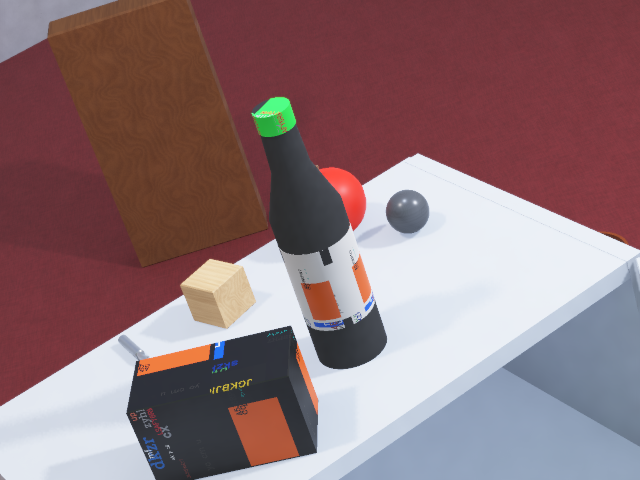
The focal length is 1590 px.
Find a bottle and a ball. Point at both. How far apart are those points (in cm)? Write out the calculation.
Bottle: pixel (318, 246), depth: about 123.3 cm
Ball: pixel (407, 211), depth: about 141.6 cm
Difference across the image: about 8.5 cm
Depth difference = 141.6 - 123.3 = 18.3 cm
Total distance = sqrt(difference across the image^2 + depth difference^2) = sqrt(8.5^2 + 18.3^2) = 20.2 cm
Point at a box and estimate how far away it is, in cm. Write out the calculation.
Location: (224, 406)
Edges: (133, 428), (312, 387)
Size in pixels = sqrt((312 - 133)^2 + (428 - 387)^2) = 184 px
True size: about 14.3 cm
Distance from the camera = focal length * true size / size in pixels = 1590 * 14.3 / 184 = 123.6 cm
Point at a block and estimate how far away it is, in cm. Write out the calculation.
Location: (218, 293)
Edges: (192, 316), (244, 271)
Size in pixels = sqrt((244 - 192)^2 + (316 - 271)^2) = 69 px
True size: about 6.4 cm
Distance from the camera = focal length * true size / size in pixels = 1590 * 6.4 / 69 = 147.5 cm
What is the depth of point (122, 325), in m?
3.302
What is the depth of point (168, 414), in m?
1.196
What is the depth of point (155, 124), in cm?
330.7
